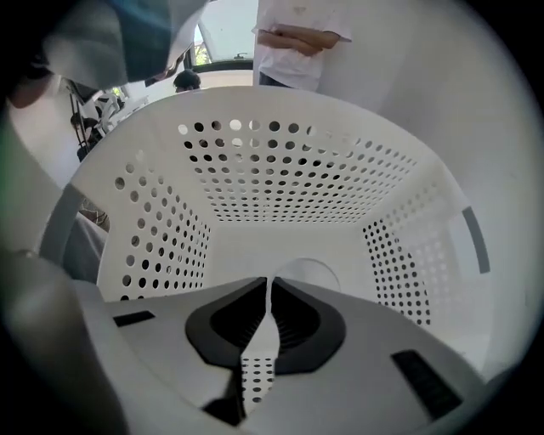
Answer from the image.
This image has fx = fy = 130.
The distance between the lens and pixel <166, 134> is 3.4 inches.
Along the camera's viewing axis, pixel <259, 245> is 8.9 inches out.
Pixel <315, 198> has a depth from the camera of 7.0 inches.
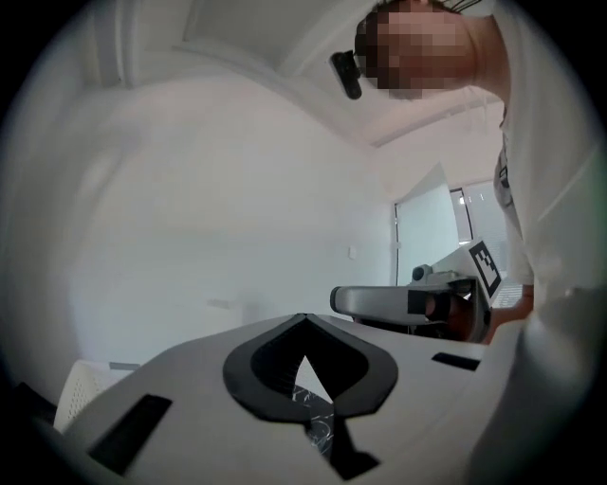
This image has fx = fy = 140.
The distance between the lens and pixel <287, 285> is 29.1 inches.
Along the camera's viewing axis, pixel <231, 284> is 22.7 inches out.
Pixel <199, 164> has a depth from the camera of 20.7 inches.
